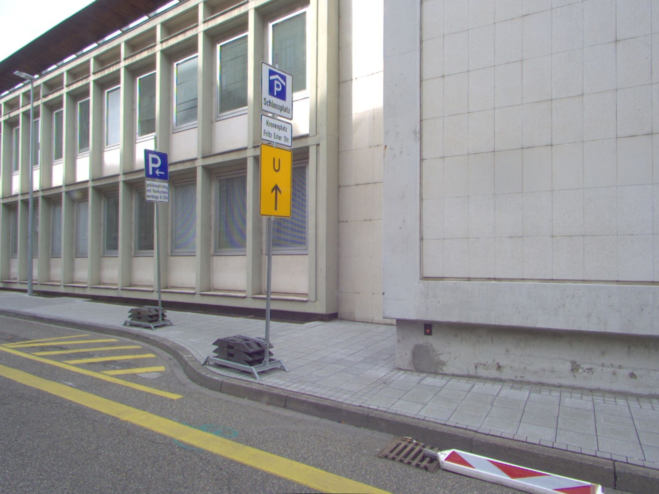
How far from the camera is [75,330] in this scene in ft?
30.1

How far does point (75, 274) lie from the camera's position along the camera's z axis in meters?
15.7

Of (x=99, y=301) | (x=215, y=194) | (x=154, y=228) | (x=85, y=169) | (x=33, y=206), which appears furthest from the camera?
(x=33, y=206)

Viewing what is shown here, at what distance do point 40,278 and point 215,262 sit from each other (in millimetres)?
10032

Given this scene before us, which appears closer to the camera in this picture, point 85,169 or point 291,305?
point 291,305

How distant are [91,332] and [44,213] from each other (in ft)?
34.2

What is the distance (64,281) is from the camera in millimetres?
15464

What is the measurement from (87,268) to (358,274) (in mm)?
11429

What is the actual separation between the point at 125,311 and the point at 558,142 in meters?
10.9

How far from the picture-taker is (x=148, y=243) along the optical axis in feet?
46.5

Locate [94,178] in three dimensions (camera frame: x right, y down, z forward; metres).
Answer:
(-8.46, -2.35, 14.48)

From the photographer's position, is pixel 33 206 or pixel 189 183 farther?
pixel 33 206

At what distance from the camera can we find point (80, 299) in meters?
14.2

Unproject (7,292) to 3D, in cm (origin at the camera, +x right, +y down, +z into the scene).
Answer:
(-1368, 184, 1696)

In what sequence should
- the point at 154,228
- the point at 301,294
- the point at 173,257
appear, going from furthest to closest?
the point at 154,228 → the point at 173,257 → the point at 301,294

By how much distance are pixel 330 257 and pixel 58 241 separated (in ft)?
44.4

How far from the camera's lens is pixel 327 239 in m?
9.15

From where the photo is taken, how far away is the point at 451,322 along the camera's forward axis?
5062mm

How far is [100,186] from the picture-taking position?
14.6m

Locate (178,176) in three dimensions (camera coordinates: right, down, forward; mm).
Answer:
(-4692, -2107, 12532)

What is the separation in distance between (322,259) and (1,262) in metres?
18.9

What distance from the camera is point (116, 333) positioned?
28.8 feet

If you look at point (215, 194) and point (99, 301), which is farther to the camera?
point (99, 301)
